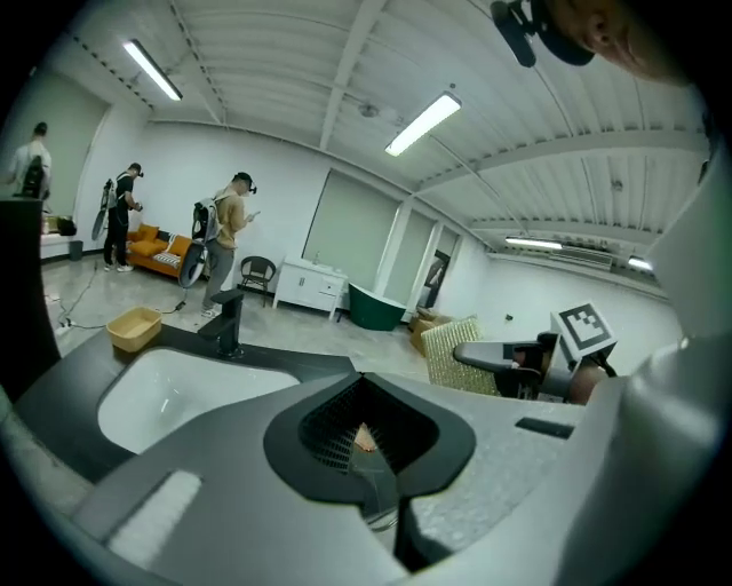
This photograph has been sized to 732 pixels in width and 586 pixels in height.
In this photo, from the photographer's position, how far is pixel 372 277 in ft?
12.037

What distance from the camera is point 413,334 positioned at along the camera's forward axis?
3.010m

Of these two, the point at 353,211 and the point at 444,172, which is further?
the point at 353,211

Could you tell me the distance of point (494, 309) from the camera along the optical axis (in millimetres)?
4213

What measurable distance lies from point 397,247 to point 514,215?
7.823 ft

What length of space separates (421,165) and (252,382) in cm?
341.4

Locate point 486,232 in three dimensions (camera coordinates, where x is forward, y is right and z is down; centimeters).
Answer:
(387.9, 327.1, -146.9)

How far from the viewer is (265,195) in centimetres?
256.9

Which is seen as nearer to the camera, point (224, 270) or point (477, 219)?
point (224, 270)

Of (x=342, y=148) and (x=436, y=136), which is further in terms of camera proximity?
(x=342, y=148)

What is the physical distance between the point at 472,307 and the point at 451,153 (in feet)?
14.568

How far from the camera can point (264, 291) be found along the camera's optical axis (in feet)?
8.555

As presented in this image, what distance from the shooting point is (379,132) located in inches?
76.98

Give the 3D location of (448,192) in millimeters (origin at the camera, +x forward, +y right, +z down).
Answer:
(2934, 1689, -1881)

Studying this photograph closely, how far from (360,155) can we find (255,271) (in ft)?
9.109

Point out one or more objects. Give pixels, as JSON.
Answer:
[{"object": "knob", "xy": [363, 436]}]

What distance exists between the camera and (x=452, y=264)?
4230mm

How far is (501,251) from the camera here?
4.263 m
